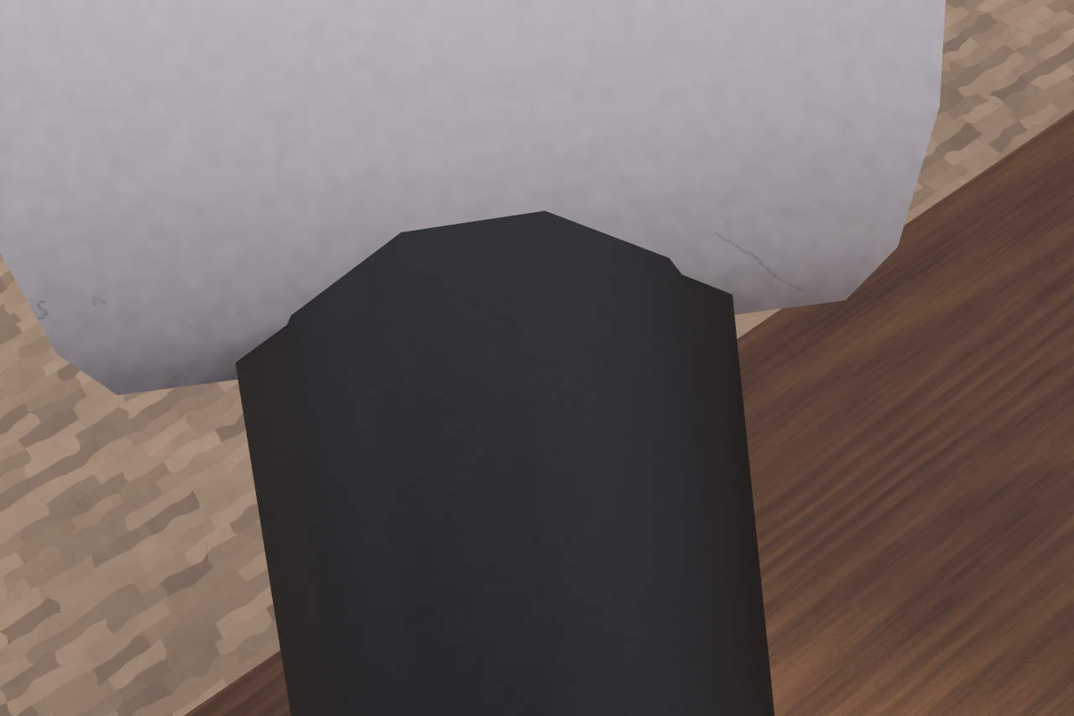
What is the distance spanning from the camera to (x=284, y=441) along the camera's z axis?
0.116 m

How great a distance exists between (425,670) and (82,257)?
5.2 cm

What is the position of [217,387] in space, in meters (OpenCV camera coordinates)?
(-0.363, 0.034, 1.247)

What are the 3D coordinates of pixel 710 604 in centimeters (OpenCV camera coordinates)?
(1.8, 2.6, 11.7)

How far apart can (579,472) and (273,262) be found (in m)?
0.036

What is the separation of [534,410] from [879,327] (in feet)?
1.054

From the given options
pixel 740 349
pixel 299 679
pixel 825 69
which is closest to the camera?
pixel 825 69

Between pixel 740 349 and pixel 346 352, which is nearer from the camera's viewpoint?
pixel 346 352

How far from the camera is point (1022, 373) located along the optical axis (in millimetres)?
392

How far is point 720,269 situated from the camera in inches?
4.48

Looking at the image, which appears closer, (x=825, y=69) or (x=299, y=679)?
(x=825, y=69)

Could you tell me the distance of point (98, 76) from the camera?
9.2 cm

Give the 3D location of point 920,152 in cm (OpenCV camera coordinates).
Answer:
(3.7, -2.0, 10.6)

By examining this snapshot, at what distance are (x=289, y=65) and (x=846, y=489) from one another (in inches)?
12.32

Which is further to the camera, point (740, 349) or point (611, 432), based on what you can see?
point (740, 349)

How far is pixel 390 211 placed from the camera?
0.102 m

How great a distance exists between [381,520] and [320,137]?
3.8 cm

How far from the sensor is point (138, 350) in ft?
0.367

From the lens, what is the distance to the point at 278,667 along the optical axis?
34.3cm

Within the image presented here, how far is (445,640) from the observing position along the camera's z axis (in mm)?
109

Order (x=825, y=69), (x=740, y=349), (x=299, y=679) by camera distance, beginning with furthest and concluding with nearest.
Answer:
1. (x=740, y=349)
2. (x=299, y=679)
3. (x=825, y=69)

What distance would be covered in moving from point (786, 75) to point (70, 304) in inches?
2.77

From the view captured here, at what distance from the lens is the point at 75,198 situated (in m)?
0.096
